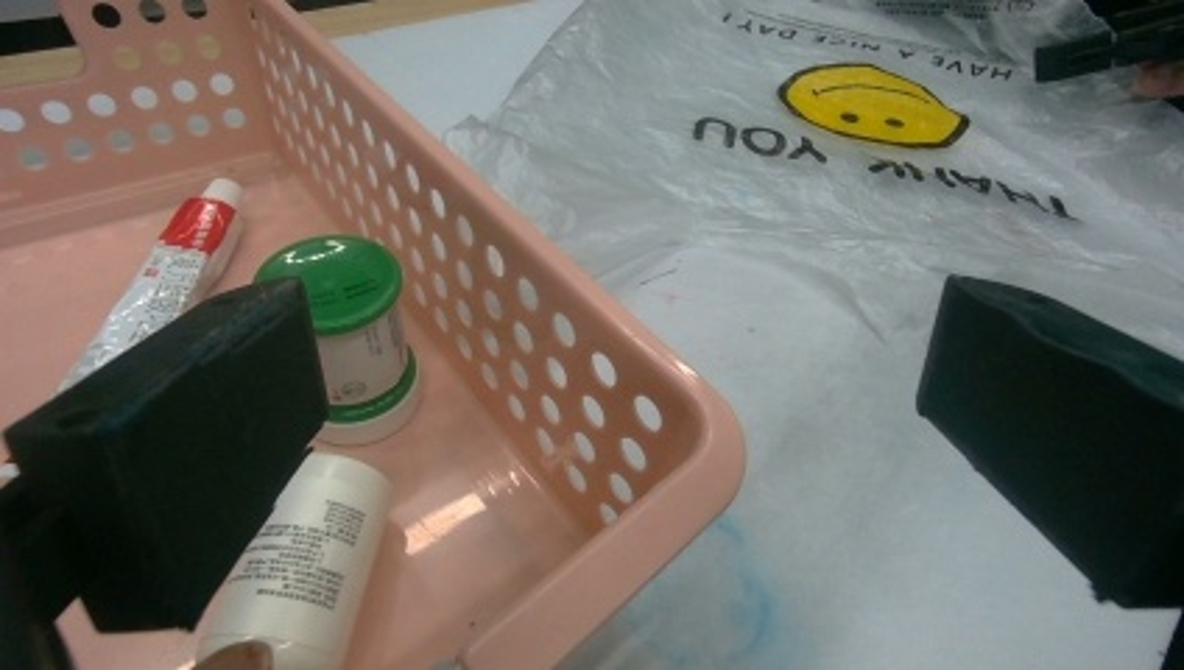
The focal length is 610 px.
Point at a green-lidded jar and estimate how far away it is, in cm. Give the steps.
Pixel: (347, 269)
Endpoints: (314, 238), (391, 430)
Size in pixels = sqrt((391 - 314)^2 + (430 - 238)^2) = 207 px
Real size: about 6.3 cm
Depth = focal length * real size / size in pixels = 610 * 6.3 / 207 = 18.6 cm
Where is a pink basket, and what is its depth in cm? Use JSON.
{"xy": [559, 464], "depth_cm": 17.7}
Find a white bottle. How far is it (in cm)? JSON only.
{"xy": [289, 598], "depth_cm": 13.4}
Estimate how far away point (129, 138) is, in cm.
25.6
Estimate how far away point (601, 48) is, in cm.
40.1
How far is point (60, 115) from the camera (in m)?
0.238
